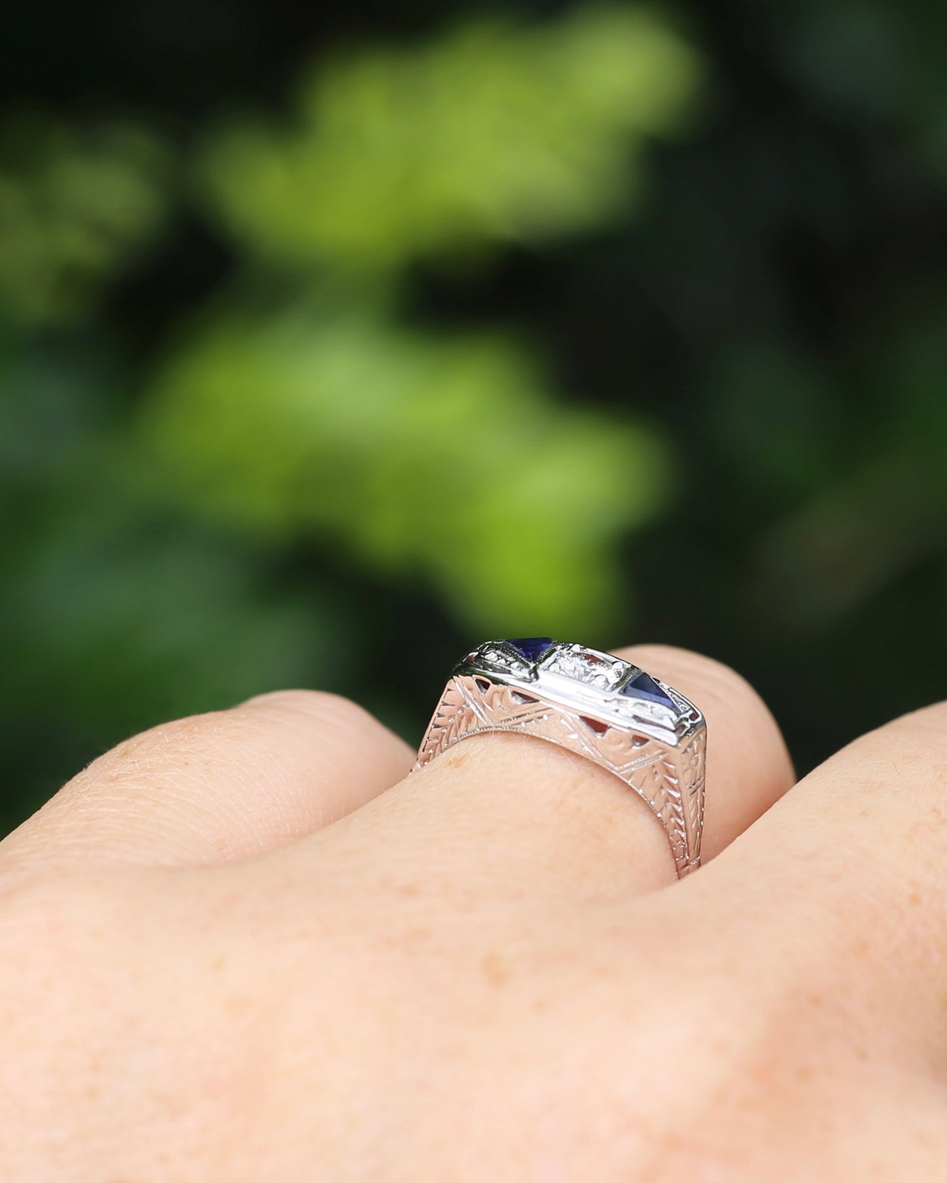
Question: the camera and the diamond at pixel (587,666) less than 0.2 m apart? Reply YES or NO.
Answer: YES

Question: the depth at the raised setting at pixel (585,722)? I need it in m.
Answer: 0.110

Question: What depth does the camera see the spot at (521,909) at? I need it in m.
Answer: 0.099

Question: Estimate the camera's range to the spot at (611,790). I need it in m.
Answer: 0.110

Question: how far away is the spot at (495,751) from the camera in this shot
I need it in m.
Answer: 0.111

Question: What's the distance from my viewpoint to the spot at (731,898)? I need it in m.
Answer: 0.099

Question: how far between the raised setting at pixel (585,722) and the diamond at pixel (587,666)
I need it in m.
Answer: 0.004

